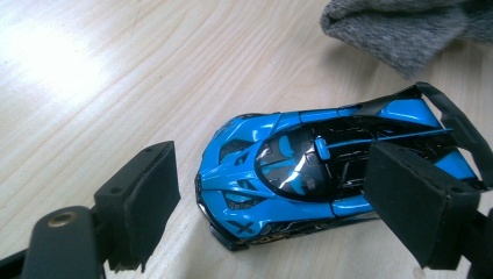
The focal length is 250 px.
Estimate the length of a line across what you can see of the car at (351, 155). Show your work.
Actual size ≈ 14.6 cm
Edges: (195, 192), (454, 132)
Size in the image = √((454 − 195)² + (192 − 132)²) = 266 px
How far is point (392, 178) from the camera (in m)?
0.073
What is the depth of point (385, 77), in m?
0.200
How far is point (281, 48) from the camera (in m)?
0.210
